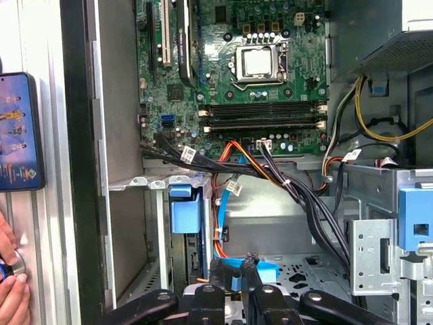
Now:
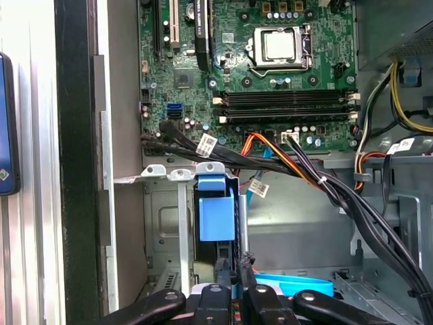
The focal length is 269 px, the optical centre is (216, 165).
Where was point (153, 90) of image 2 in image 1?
[150, 103]
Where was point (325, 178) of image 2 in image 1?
[289, 181]
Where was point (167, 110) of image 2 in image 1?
[161, 121]
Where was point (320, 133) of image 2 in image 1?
[292, 140]
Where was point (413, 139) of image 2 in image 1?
[360, 150]
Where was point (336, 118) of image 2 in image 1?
[306, 127]
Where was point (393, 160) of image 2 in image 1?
[345, 167]
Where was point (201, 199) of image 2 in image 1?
[173, 202]
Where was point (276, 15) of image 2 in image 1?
[255, 35]
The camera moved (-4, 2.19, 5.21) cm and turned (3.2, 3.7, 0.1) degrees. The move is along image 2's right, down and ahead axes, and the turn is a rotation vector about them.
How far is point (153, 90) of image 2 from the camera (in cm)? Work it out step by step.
In image 1: (150, 103)
Lens distortion: small
Corrected for the turn = (150, 103) rotated by (-3.2, -3.7, -0.1) degrees = (132, 118)
Parallax in y = 118 − 90 = 28 px
Pixels from centre = 118 − 165 = -47 px
Depth = (focal length × move down − pixels from centre × move ahead) / parallax = (269 × 2.19 − (-47) × 5.21) / 28 = (589.11 − (-244.87)) / 28 = 833.98 / 28 = 29.8 cm
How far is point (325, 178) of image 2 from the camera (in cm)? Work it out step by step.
In image 1: (289, 181)
Lens distortion: small
Corrected for the turn = (289, 181) rotated by (-3.2, -3.7, -0.1) degrees = (271, 196)
Parallax in x = 271 − 325 = -54 px
Pixels from centre = 271 − 216 = 55 px
Depth = (focal length × move right − pixels from centre × move ahead) / parallax = (269 × (-4) − 55 × 5.21) / (-54) = (-1076 − 286.55) / (-54) = -1362.55 / (-54) = 25.2 cm
